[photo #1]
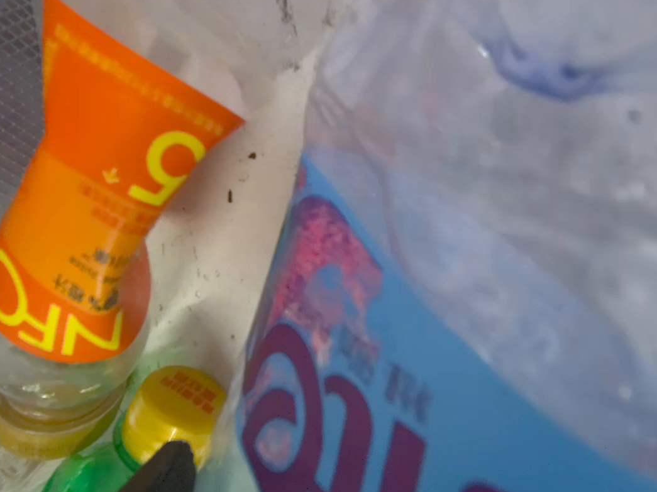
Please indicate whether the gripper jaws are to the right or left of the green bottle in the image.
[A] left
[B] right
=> B
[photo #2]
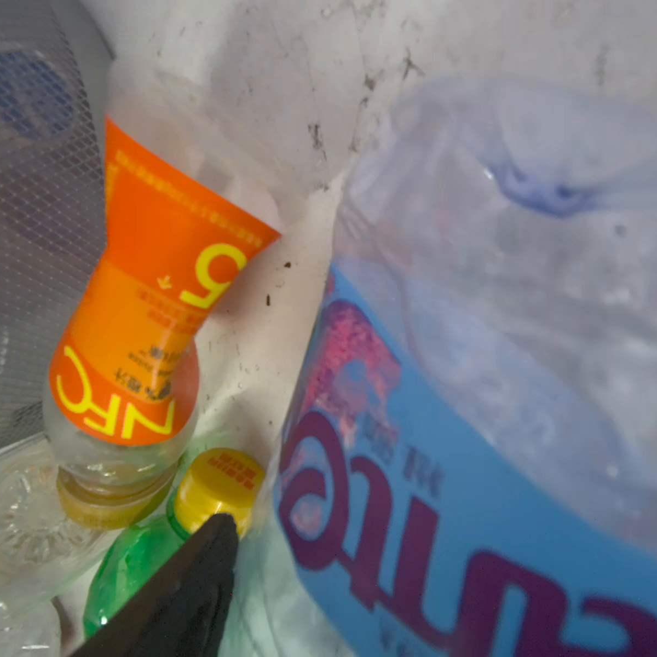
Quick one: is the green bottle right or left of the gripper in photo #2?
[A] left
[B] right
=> A
